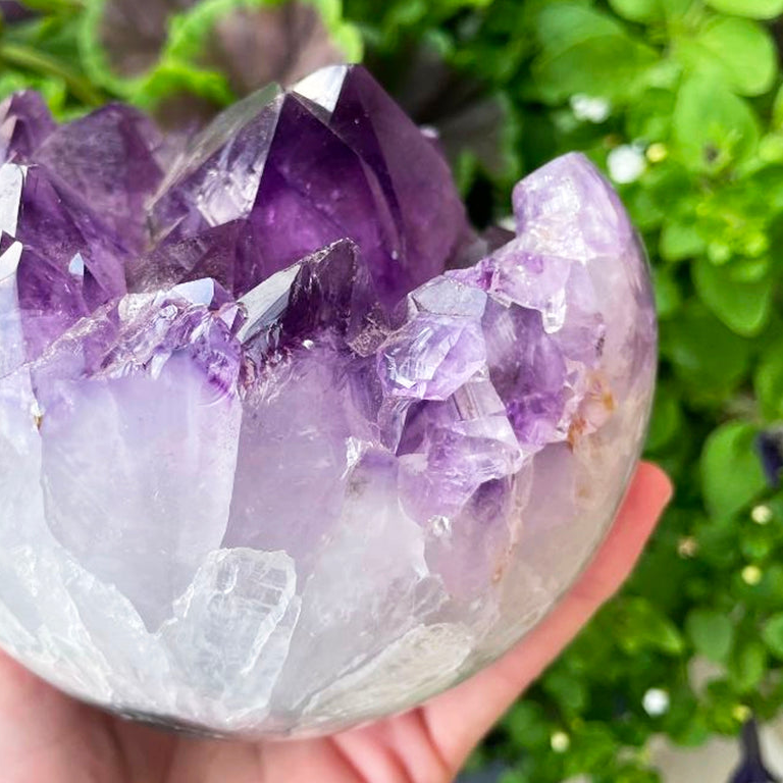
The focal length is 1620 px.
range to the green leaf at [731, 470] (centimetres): 37
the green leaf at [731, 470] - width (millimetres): 15
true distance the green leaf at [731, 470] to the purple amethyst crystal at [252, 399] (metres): 0.16
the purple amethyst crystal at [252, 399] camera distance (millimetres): 258
